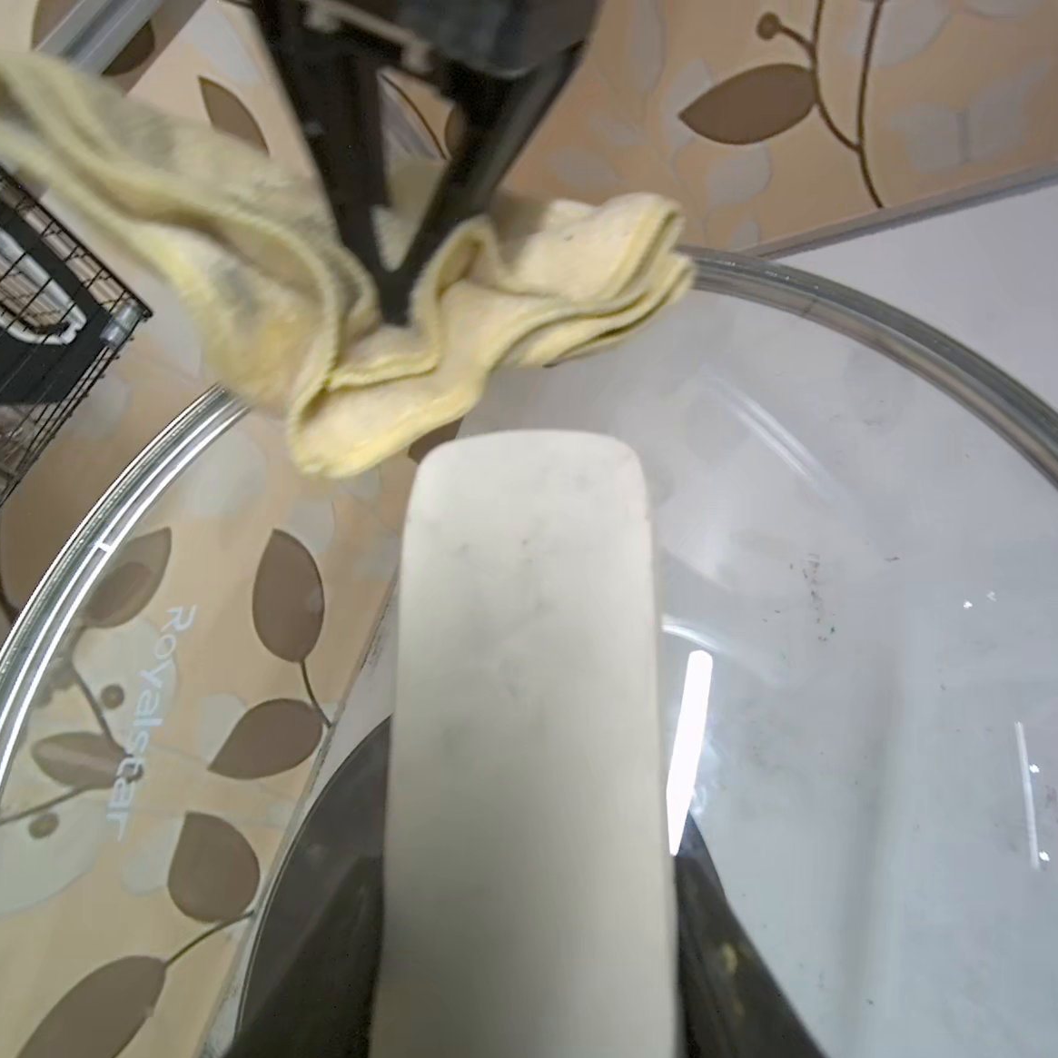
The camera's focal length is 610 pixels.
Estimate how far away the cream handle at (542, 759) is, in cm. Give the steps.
Physical size ≈ 3.5 cm
Endpoints: (389, 759), (665, 759)
Apparent size = 665 - 389 = 276 px
Distance from the camera = focal length * physical size / apparent size = 610 * 3.5 / 276 = 7.7 cm
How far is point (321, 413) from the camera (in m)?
0.155
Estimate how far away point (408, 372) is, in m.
0.157
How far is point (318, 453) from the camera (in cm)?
15.4
